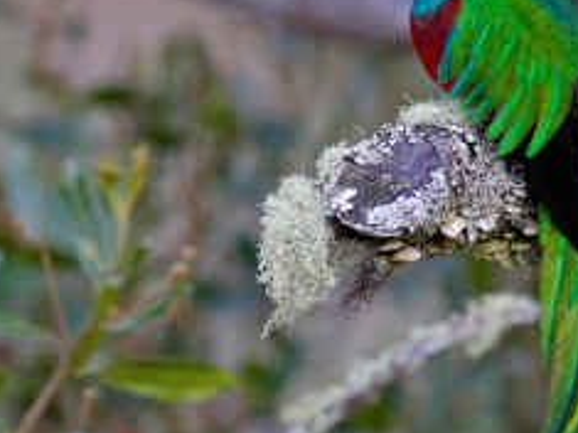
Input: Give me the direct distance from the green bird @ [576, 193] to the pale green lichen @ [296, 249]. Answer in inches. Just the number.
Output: 6.8
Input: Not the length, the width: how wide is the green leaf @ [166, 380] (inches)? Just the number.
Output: 1.1
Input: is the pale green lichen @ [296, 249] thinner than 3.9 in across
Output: Yes.
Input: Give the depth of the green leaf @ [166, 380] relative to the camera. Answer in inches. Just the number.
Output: 76.7
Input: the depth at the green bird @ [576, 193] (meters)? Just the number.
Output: 1.541
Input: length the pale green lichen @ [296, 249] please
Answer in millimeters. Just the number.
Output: 81
